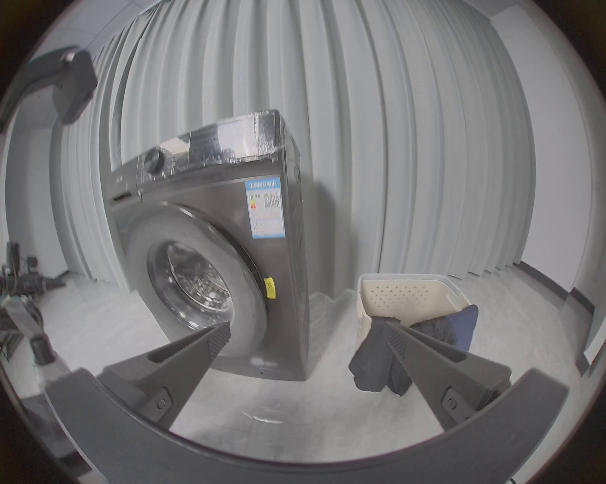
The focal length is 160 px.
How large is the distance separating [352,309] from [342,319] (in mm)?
102

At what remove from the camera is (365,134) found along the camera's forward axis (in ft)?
2.34

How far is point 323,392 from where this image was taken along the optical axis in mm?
481

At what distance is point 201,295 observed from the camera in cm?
49.5

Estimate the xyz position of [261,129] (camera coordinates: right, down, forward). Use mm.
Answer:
(-73, -198, 249)

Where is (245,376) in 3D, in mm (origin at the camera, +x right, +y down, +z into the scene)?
(-242, 567, 546)

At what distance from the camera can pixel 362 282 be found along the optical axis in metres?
0.62

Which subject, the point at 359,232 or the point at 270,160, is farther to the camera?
the point at 359,232

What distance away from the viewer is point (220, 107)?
2.188ft

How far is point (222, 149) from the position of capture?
0.26 meters

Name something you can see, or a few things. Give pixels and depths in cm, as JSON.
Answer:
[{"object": "basket", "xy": [411, 297], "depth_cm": 60.1}]

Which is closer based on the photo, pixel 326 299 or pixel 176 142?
pixel 176 142

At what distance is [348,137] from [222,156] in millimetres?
731

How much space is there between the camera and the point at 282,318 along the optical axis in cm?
39.3

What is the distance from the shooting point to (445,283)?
512 mm

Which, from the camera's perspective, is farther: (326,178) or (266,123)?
(326,178)

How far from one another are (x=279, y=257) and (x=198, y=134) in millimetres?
305

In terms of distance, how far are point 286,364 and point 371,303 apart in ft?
1.38
